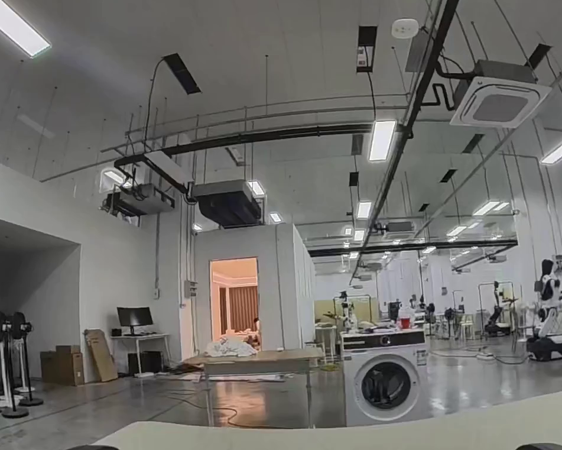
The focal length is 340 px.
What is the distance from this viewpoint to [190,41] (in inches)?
199.32

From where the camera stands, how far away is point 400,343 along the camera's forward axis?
2.099 meters

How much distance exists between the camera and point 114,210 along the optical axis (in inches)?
261.98

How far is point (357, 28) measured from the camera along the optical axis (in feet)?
16.037

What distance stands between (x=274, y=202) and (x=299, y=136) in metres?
5.118

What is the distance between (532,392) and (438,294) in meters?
5.843

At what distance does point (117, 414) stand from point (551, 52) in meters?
8.787

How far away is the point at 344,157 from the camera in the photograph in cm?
927.9

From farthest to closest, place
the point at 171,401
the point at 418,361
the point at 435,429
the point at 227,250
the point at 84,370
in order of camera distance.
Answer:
1. the point at 227,250
2. the point at 84,370
3. the point at 171,401
4. the point at 418,361
5. the point at 435,429

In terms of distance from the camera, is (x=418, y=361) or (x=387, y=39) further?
(x=387, y=39)

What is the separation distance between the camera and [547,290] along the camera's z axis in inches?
155.41

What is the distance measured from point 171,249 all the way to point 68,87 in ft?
13.491

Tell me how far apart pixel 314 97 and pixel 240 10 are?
102.82 inches

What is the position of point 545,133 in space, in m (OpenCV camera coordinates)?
(6.631, -2.700, 6.684)

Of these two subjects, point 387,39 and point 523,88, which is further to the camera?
point 387,39

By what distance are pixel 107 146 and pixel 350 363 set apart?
26.274ft

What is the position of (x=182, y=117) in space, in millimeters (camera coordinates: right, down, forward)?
(-2181, -2422, 7120)

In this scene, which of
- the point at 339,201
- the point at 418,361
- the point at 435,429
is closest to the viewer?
the point at 435,429

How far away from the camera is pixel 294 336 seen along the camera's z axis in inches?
273.77

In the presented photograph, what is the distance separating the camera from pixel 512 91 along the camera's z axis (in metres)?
3.107

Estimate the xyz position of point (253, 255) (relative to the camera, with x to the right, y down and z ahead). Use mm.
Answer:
(-638, 691, 7627)

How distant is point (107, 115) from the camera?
6.677 m

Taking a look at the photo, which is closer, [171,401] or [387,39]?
[171,401]
